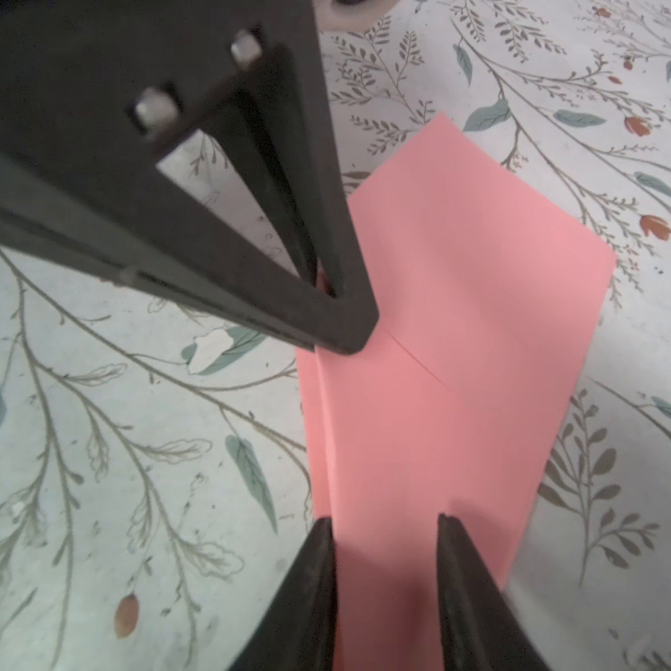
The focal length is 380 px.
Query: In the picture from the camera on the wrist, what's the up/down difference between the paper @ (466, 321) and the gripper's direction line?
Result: Up by 0.028 m
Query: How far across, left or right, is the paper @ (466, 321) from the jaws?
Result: Right by 0.028 m
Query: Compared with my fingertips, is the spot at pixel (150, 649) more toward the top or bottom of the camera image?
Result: Bottom
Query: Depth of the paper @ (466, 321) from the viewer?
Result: 0.133 m
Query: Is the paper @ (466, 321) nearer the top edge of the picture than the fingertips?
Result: Yes
